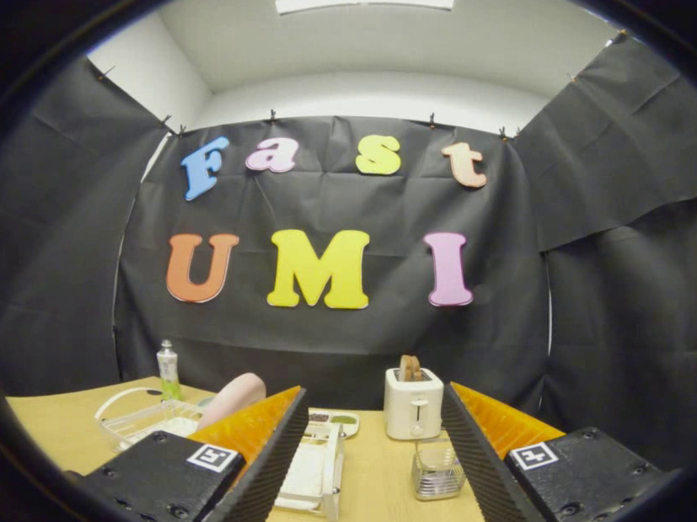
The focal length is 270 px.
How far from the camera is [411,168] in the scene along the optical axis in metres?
0.91

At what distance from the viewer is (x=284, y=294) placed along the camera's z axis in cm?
80.9

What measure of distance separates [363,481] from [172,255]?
3.152 ft

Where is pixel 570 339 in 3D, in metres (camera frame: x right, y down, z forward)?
(0.714, 0.278, 0.624)

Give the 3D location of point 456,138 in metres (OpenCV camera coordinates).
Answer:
(0.419, -0.589, 0.941)

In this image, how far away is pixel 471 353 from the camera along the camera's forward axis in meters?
0.76

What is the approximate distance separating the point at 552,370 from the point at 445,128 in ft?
3.80

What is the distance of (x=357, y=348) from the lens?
76.4cm

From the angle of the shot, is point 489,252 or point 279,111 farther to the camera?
point 279,111

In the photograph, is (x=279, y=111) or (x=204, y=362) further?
(x=279, y=111)

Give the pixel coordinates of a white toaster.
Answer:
(413, 404)

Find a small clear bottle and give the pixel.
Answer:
[168,372]

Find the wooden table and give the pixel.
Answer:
(369,512)

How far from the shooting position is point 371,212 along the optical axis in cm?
86.9

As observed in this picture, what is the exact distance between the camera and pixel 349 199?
0.88 meters

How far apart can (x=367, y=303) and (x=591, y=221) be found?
30.35 inches

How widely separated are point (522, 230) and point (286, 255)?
823mm

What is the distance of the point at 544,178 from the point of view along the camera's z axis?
0.77m

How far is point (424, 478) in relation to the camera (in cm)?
23.4
